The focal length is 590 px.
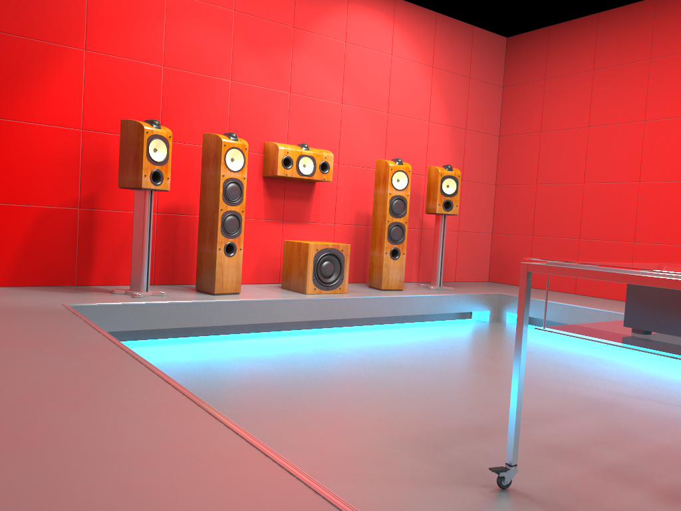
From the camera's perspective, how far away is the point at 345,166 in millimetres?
4963

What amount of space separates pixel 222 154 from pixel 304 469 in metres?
2.39

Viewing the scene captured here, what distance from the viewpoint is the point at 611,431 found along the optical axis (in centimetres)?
234

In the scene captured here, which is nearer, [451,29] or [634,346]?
[634,346]

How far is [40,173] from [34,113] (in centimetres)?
36

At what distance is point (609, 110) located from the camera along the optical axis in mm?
5098

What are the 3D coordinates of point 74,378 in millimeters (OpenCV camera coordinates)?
(-791, 364, 1751)

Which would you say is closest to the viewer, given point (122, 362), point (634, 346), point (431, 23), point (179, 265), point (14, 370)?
point (634, 346)

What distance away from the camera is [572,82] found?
17.7 ft

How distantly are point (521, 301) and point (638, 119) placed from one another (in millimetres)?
3924

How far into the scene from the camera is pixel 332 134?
4.86 m

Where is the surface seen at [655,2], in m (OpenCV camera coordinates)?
(2.56, -2.06, 4.80)

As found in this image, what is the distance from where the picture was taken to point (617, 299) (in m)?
5.01

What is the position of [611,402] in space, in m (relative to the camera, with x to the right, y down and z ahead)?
(1.27, 0.69, 2.76)

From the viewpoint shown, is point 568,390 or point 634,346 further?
point 568,390

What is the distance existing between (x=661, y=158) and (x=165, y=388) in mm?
4475

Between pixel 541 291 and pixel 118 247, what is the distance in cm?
364

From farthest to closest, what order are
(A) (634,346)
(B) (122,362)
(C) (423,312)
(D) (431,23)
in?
(D) (431,23), (C) (423,312), (B) (122,362), (A) (634,346)

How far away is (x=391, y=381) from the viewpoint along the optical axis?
2891mm

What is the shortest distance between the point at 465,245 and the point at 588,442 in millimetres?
3793

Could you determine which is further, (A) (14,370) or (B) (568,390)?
(B) (568,390)

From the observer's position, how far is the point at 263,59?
445cm

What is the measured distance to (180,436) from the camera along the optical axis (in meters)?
1.34
